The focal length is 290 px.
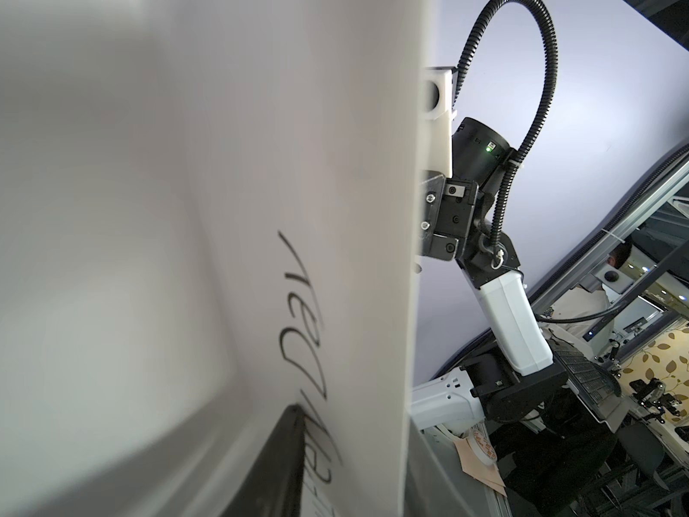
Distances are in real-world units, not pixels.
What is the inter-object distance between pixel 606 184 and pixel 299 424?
2.586 ft

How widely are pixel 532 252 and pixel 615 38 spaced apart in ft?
1.304

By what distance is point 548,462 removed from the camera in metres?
1.651

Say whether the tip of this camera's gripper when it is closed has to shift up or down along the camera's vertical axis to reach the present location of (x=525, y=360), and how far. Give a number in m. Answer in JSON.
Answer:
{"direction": "down", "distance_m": 0.083}

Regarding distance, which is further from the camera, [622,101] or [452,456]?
[452,456]

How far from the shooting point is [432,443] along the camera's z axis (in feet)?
2.571

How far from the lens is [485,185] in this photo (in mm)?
294

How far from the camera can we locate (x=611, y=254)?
2.076ft

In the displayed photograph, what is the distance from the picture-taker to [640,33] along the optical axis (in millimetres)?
531

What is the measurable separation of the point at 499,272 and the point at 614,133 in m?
0.498

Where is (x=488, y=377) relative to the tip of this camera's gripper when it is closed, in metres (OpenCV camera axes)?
(0.221, 0.120, 0.352)

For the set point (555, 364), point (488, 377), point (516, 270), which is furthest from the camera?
point (488, 377)

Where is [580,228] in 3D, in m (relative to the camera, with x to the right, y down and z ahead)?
(0.515, -0.063, 0.642)

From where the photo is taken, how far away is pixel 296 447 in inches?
2.99

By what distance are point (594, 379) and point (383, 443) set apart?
89.5cm

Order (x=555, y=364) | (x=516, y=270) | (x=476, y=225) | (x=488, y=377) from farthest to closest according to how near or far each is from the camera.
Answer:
(x=488, y=377), (x=555, y=364), (x=516, y=270), (x=476, y=225)

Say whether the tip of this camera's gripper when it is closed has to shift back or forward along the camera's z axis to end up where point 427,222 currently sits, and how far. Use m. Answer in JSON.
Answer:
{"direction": "forward", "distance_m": 0.131}

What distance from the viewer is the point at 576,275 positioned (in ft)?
2.134

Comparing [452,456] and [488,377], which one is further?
[452,456]

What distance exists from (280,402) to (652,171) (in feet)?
2.711

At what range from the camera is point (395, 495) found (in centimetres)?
7.1

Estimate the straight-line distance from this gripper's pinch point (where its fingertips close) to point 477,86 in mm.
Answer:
681

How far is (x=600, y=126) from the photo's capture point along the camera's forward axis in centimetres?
58.2

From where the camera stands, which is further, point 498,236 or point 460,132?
point 498,236

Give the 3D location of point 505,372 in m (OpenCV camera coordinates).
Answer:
(0.239, 0.158, 0.437)

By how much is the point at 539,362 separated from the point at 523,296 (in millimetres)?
116

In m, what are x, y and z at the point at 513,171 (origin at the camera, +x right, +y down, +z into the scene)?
(0.168, -0.082, 0.293)
